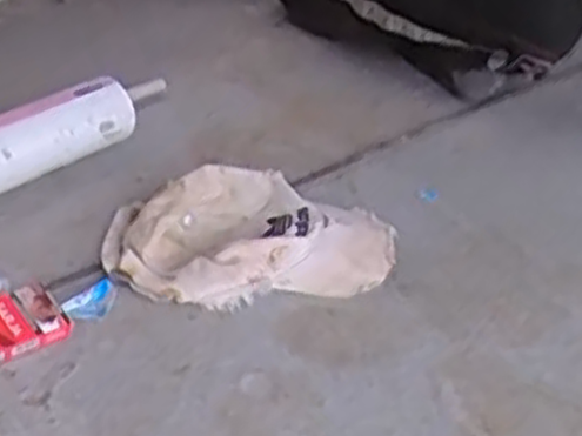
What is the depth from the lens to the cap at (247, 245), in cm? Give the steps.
Edges: (103, 237), (395, 236)
Actual size parallel to the image plane ≈ 29.0 cm
Size in the image = √((395 − 103)² + (237 − 236)²) = 292 px
Focal length ≈ 910 px
Distance = focal length × actual size / size in the image = 910 × 29.0 / 292 = 90.4 cm
